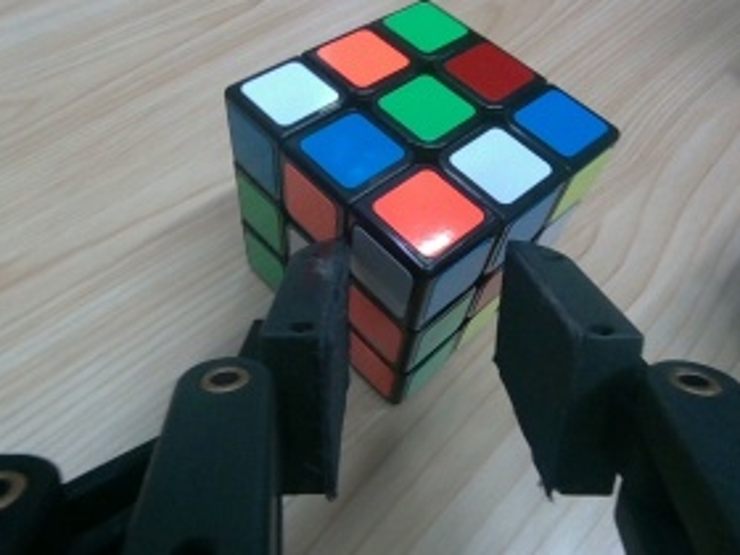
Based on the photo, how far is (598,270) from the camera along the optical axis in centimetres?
16.3

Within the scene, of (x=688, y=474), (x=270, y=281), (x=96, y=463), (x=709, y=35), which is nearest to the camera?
(x=688, y=474)

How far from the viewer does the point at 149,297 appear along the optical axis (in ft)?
0.483

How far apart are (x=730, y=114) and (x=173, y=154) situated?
0.195m

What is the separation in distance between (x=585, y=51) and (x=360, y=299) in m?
0.168

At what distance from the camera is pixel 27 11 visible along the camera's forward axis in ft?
0.677

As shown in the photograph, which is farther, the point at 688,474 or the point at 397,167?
the point at 397,167

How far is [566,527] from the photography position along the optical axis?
0.410 feet

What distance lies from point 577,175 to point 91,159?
0.452ft

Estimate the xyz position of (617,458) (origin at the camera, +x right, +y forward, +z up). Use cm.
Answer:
(3.3, 7.6, -2.4)

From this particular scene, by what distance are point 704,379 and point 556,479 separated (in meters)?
0.024

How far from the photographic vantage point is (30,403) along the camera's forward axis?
5.13 inches

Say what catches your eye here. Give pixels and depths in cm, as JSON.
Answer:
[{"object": "colourful puzzle cube", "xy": [421, 191], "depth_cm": 10.5}]

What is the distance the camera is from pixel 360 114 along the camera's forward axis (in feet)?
0.373

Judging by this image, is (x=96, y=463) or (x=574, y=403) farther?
(x=96, y=463)

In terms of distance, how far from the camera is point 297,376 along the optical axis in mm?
72

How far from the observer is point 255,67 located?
7.86 inches

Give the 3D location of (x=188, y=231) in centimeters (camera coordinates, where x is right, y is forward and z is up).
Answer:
(-5.0, 15.9, 1.3)
